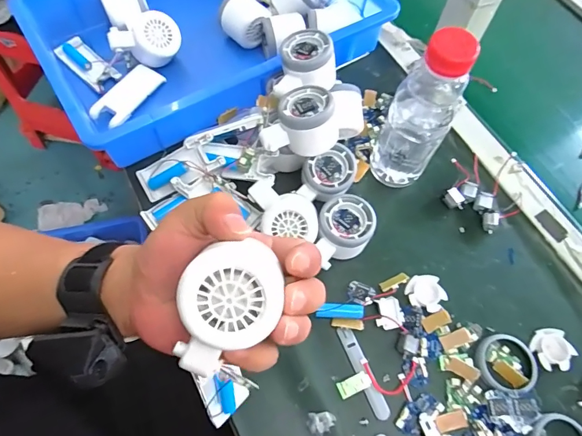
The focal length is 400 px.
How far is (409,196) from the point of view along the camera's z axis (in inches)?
19.34

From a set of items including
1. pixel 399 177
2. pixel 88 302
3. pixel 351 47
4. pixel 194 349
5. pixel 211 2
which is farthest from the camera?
pixel 211 2

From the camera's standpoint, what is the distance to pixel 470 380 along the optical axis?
39.6 centimetres

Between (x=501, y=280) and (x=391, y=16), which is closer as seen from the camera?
(x=501, y=280)

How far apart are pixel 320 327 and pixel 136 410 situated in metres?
0.22

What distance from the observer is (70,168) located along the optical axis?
1.31m

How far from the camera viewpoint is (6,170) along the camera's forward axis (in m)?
1.33

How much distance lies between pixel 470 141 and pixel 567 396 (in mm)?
304

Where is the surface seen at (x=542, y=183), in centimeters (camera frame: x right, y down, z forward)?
(31.8, -4.4, 50.2)

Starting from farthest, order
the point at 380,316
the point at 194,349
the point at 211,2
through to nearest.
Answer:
the point at 211,2
the point at 380,316
the point at 194,349

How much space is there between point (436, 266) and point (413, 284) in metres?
0.04

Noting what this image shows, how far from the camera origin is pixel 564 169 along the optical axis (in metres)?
0.51

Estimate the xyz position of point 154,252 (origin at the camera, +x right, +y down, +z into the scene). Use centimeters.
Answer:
(-8.7, 2.2, 25.3)

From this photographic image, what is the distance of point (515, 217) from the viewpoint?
47.5 cm

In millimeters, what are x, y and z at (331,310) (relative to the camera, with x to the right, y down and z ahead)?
(42, 97, 412)

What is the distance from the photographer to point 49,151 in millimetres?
1336

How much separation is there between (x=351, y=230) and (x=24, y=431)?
32.1 cm

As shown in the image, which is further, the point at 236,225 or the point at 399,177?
the point at 399,177

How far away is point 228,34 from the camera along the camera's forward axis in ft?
1.86

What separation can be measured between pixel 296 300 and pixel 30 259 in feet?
0.67

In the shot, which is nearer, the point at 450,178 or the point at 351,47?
the point at 450,178

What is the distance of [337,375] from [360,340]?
1.67 inches

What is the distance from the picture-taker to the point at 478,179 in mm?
487
